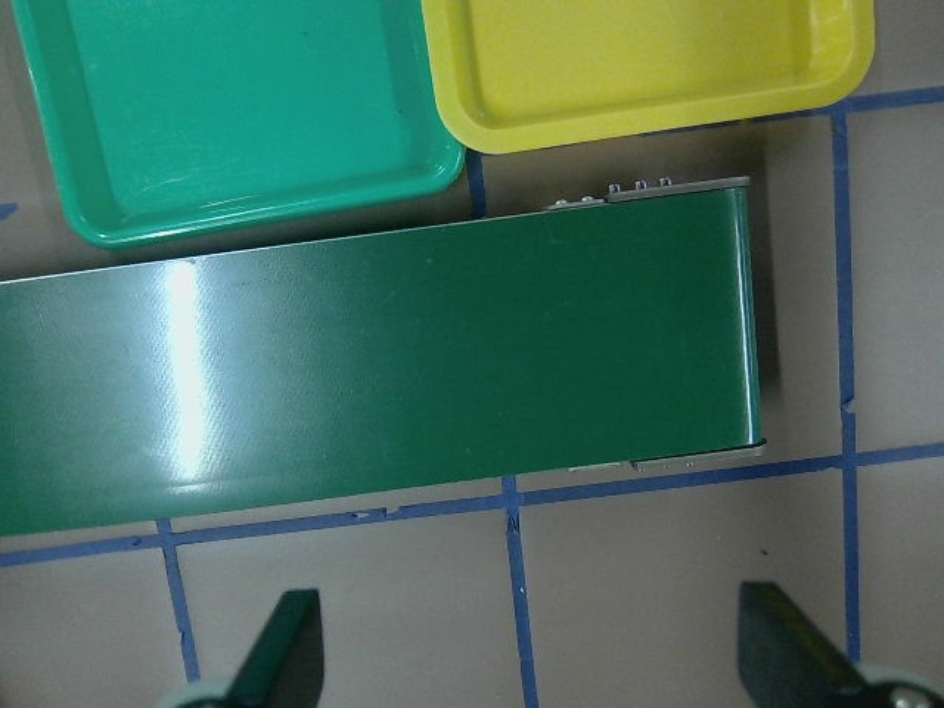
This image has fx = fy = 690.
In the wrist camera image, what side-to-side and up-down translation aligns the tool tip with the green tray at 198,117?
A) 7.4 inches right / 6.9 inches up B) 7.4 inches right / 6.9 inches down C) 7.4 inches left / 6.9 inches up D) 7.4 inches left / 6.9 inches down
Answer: C
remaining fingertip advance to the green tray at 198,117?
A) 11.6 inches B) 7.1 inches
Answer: A
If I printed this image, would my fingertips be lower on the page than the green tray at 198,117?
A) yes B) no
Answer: A
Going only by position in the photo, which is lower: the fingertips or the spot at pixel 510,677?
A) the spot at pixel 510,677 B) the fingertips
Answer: A
